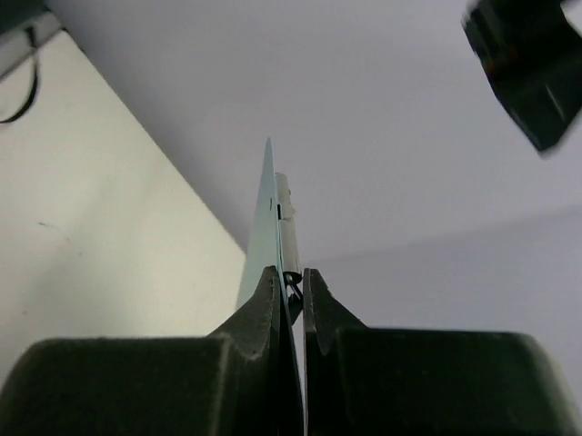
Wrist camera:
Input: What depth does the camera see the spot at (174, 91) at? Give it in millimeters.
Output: 603 mm
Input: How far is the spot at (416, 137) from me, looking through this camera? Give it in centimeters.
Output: 65.9 cm
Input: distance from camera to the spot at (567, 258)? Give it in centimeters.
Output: 72.9 cm
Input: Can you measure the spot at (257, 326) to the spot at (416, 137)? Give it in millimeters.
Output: 644 mm
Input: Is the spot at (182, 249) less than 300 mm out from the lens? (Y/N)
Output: N
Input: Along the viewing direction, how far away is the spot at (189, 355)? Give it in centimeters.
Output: 3.3 cm
